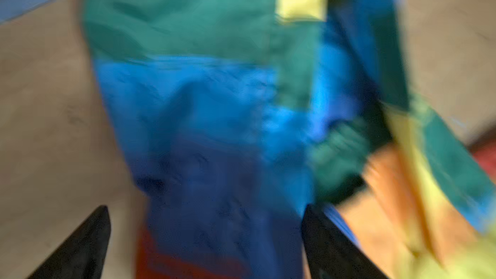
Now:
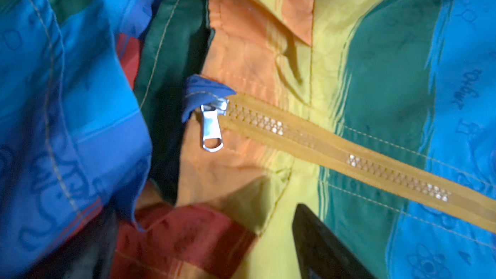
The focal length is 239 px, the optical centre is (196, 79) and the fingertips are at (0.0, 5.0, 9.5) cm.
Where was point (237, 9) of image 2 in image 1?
[395, 185]
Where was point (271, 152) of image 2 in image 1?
out of view
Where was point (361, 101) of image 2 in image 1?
out of view
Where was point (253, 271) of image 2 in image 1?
out of view
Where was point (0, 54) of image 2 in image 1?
[220, 84]
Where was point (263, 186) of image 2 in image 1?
out of view
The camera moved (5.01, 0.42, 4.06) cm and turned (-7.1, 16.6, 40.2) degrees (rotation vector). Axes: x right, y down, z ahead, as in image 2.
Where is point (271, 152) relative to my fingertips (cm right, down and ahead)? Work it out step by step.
Match in image 1: out of view, so can't triangulate
Estimated depth ≈ 10.8 cm
Right of the camera ≈ 3.4 cm
Down from the camera ≈ 3.1 cm
From the fingertips = (right, down, depth) - fingertips = (3.4, 3.1, 10.8) - (0.0, 5.0, 9.5) = (3.4, -1.9, 1.3) cm
Between the fingers? no
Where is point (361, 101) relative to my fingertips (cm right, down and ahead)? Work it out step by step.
Match in image 1: out of view, so can't triangulate
Estimated depth ≈ 12.9 cm
Right of the camera = (x - centre x) * depth / focal length = (361 - 196) * 12.9 / 239 = 8.9 cm
Down from the camera = (y - centre y) * depth / focal length = (101 - 79) * 12.9 / 239 = 1.2 cm
From the fingertips = (right, down, depth) - fingertips = (8.9, 1.2, 12.9) - (0.0, 5.0, 9.5) = (8.9, -3.8, 3.4) cm
Between the fingers? no
